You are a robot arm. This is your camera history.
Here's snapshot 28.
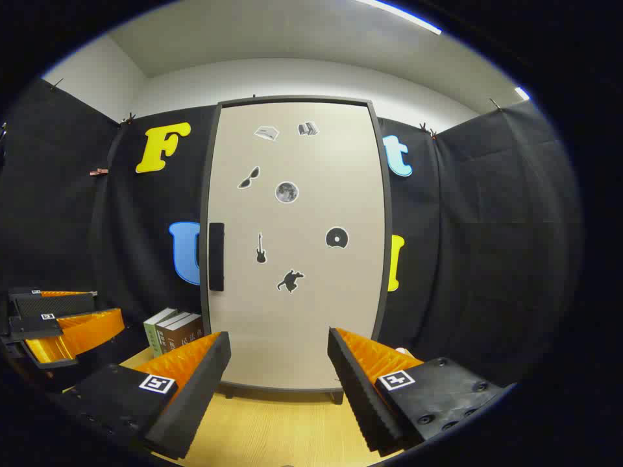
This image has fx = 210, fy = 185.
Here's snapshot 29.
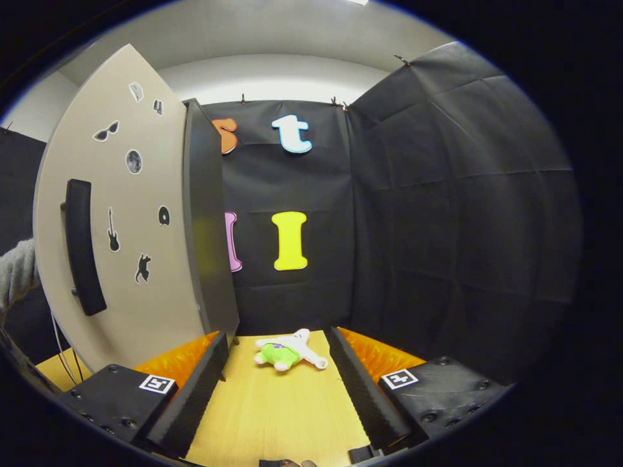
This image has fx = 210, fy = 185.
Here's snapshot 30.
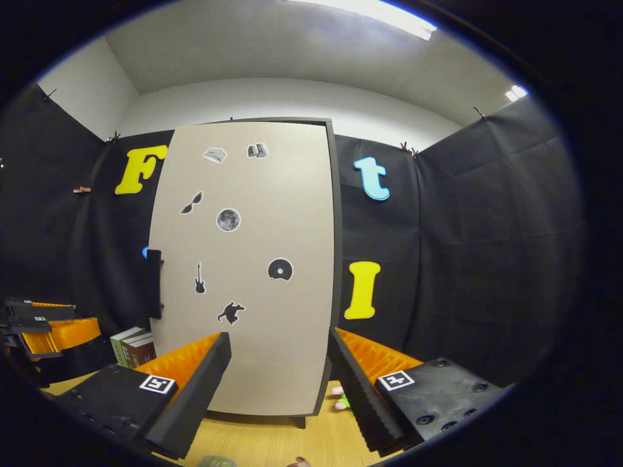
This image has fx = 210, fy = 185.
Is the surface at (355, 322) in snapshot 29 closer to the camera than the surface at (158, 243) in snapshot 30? No
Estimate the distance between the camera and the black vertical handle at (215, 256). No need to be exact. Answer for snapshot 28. 36 centimetres
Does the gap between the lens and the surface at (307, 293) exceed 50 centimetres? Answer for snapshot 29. Yes
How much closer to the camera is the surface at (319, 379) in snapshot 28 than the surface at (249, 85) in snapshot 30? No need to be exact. 63 centimetres
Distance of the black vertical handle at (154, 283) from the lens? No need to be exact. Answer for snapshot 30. 30 centimetres
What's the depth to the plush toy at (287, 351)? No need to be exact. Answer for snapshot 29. 53 centimetres
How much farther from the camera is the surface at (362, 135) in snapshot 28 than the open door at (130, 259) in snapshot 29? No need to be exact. 20 centimetres
